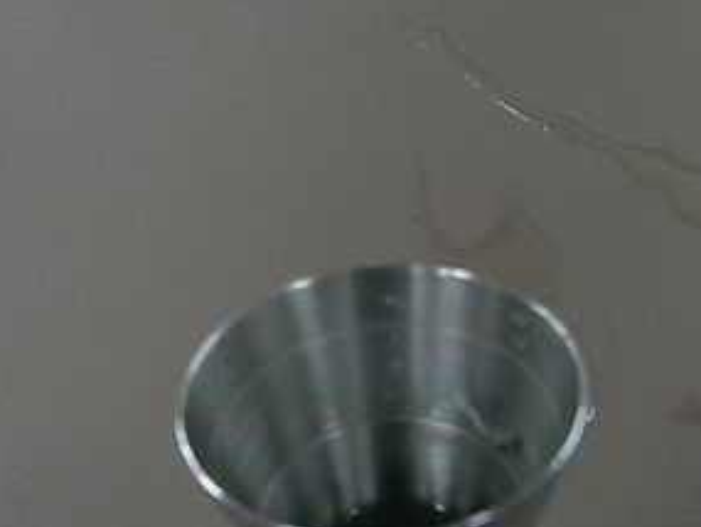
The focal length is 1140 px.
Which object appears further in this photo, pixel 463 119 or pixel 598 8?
pixel 598 8

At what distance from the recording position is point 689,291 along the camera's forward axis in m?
0.322

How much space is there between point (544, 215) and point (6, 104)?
0.211m

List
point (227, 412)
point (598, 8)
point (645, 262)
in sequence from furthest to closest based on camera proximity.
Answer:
point (598, 8)
point (645, 262)
point (227, 412)

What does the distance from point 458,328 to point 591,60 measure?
310mm

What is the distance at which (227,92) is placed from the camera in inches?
17.18

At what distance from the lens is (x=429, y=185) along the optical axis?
1.234 ft

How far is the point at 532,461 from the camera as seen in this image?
14.3 centimetres

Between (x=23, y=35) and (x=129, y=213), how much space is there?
15.0cm

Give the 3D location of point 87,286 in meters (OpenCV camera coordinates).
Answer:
(-0.078, 0.007, 0.345)

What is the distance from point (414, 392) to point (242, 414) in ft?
0.082

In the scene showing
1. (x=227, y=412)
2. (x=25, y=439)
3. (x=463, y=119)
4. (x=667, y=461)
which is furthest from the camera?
(x=463, y=119)

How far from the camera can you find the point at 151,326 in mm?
328

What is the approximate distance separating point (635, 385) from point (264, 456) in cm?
16.7

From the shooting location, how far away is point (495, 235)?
35.2 centimetres

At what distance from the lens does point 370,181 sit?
38.1 cm

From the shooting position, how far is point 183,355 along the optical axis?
12.47 inches

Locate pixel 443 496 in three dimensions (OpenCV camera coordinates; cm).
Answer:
(1.3, 3.3, 15.9)

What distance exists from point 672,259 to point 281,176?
0.133 metres

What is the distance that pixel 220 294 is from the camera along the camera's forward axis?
33.8 cm

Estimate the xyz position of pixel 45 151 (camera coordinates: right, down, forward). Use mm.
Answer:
(-106, -39, 410)

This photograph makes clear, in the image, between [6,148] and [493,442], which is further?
[6,148]

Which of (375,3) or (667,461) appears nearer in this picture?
(667,461)
